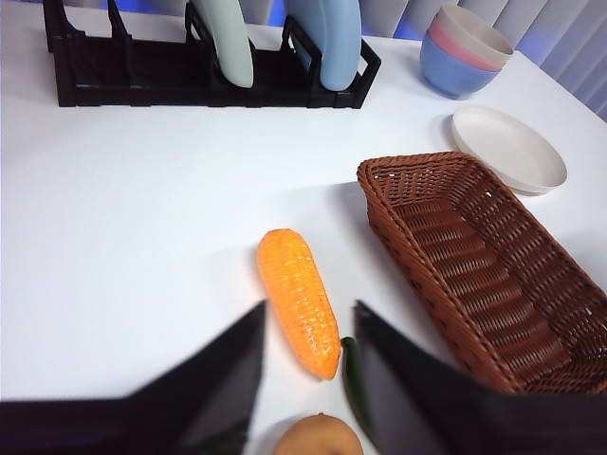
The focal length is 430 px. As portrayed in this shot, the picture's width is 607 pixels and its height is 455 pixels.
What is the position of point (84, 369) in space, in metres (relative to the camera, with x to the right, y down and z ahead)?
(-0.159, 0.099, 0.305)

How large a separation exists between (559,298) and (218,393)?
445 millimetres

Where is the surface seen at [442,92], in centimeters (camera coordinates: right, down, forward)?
(23.8, -24.7, 78.3)

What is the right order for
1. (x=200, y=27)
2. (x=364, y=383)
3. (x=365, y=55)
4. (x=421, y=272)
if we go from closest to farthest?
1. (x=364, y=383)
2. (x=421, y=272)
3. (x=200, y=27)
4. (x=365, y=55)

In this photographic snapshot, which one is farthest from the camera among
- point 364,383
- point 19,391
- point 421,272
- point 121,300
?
point 421,272

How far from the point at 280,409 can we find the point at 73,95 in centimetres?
38.3

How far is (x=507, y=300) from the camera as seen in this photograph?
44.8 centimetres

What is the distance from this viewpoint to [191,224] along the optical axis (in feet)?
1.36

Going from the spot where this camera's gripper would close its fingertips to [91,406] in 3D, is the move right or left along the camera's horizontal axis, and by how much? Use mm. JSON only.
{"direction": "left", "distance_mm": 28}

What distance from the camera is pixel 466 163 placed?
20.29 inches

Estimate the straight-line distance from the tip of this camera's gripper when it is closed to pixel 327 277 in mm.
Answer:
291

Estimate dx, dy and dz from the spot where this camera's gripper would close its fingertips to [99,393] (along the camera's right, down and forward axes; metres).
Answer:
(-0.145, 0.087, 0.165)

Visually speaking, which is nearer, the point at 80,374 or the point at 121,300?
the point at 80,374

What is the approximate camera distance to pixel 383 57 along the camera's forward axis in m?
0.81

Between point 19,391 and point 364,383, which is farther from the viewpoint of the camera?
point 19,391

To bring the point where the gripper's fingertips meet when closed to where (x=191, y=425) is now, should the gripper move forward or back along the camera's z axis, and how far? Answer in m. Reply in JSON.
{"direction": "back", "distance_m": 0.061}

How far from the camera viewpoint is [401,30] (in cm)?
89.7

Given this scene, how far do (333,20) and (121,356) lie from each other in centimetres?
41.9

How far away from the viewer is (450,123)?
71.7 cm

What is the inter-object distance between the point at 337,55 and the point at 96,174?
31.5 cm

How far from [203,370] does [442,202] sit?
48.4cm

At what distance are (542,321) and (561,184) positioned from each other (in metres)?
0.29

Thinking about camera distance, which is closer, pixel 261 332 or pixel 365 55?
pixel 261 332

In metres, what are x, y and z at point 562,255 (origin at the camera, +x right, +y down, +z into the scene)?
(0.253, 0.027, 0.435)

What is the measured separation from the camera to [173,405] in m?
0.07

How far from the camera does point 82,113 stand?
466mm

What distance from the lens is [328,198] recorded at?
1.644 ft
